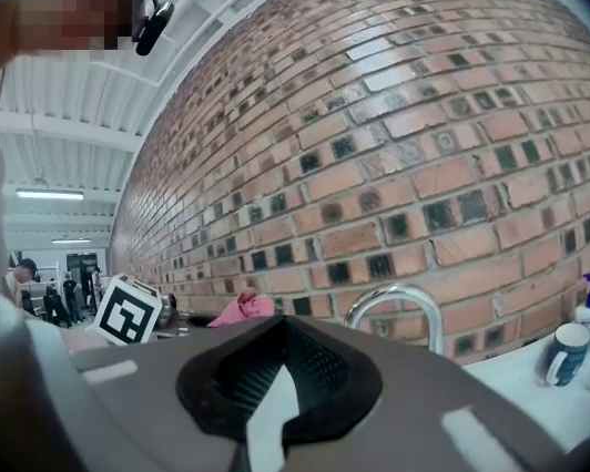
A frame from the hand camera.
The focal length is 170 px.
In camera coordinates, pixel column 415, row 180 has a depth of 25.3 cm.
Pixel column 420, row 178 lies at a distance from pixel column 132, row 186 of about 230.9 cm.
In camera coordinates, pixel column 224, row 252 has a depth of 48.8 cm.
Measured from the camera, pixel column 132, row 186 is 133.2 cm away.
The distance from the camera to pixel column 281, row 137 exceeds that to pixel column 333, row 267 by 5.5 cm.
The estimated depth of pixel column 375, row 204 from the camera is 28.9 cm.
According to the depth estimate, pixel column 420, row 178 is 24.8 cm from the camera.
